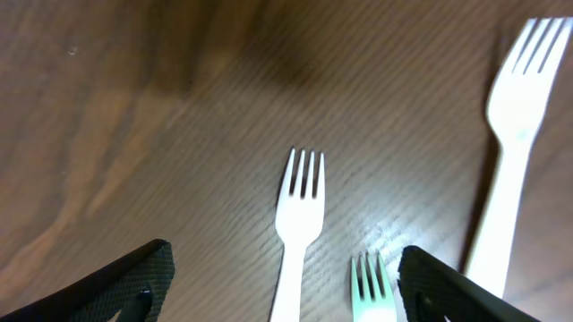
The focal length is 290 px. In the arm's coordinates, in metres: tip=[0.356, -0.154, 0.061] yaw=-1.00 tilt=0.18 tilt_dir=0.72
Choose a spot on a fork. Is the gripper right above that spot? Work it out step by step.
Fork: pixel (520, 93)
Where the gripper would land: (287, 196)
Gap right in the image ≈ 0.113 m
Gap up in the image ≈ 0.056 m
Image right, in the arm's axes = (cos(yaw), sin(yaw)) = (cos(-1.00), sin(-1.00)) = (0.540, -0.841)
Image up, in the arm's axes = (-sin(yaw), cos(yaw)) = (0.841, 0.540)
Move = gap right * image right + gap up * image up = 0.113 * (0.540, -0.841) + 0.056 * (0.841, 0.540) = (0.108, -0.065) m
New position = tip + move = (0.356, -0.154) + (0.108, -0.065) = (0.464, -0.219) m
Distance to move = sqrt(0.108^2 + (-0.065)^2) = 0.126 m
Lined up (within 0.02 m)? 0.126 >= 0.02, so no
